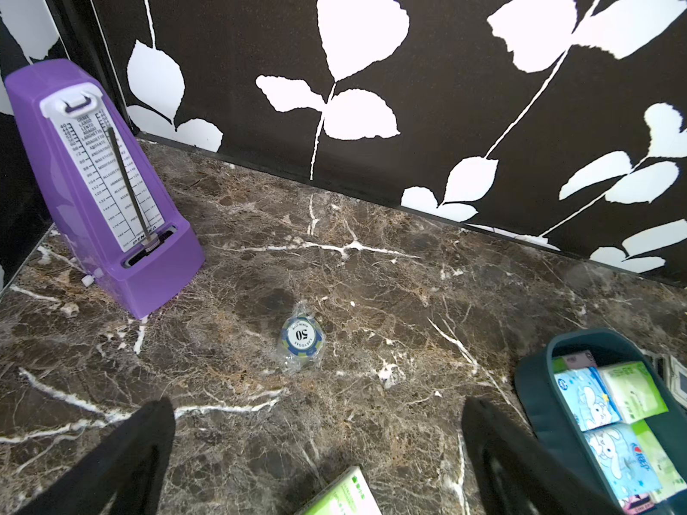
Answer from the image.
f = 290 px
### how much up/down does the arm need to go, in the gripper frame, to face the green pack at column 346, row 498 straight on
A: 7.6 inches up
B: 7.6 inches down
B: 7.6 inches down

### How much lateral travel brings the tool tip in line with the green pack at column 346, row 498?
0.7 inches to the right.

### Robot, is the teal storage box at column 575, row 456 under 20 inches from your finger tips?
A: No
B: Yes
B: Yes

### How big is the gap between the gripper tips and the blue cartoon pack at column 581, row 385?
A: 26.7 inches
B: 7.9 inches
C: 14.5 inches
C: 14.5 inches

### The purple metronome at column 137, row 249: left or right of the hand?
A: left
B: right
A: left

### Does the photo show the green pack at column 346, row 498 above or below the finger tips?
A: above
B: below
B: below

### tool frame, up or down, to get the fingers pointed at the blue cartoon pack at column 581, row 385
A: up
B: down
B: down

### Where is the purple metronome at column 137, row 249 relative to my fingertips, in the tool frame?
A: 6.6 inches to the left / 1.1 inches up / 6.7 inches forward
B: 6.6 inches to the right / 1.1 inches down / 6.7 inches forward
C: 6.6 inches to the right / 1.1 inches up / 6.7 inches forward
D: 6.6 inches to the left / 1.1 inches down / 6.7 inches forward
D: 6.6 inches to the left / 1.1 inches down / 6.7 inches forward

